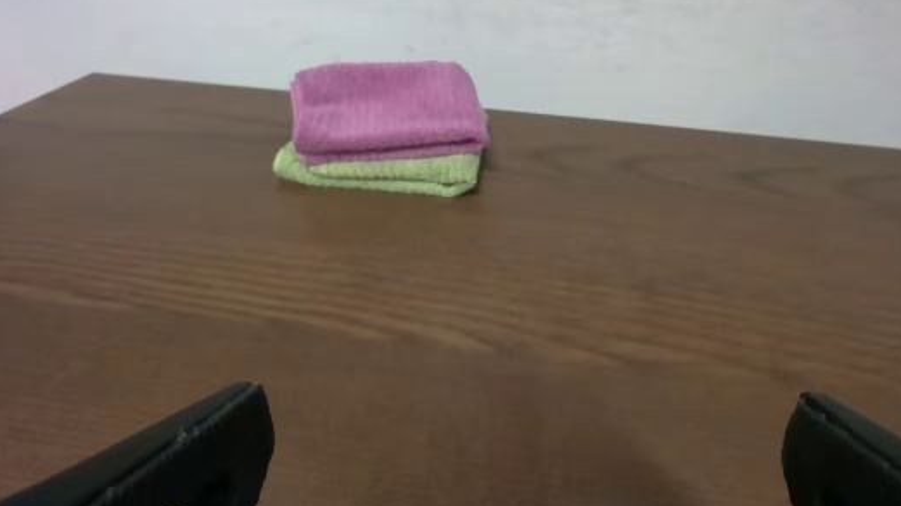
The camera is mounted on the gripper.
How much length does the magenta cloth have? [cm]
around 15.1 centimeters
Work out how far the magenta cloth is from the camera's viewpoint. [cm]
I'd estimate 46.6 centimeters.
